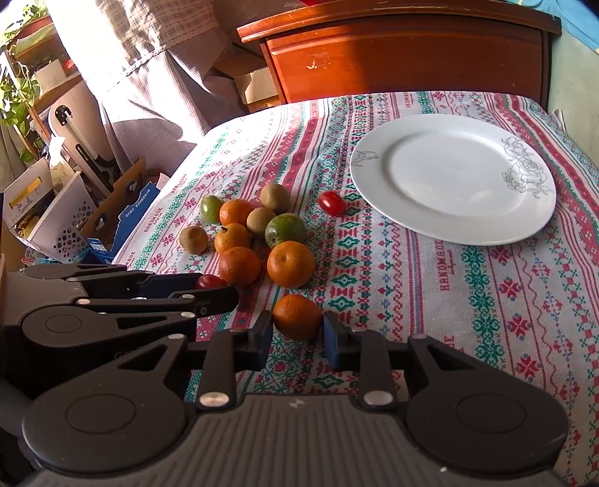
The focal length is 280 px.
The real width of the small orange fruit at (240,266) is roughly 3 cm.
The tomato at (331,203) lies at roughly 23 cm from the camera.
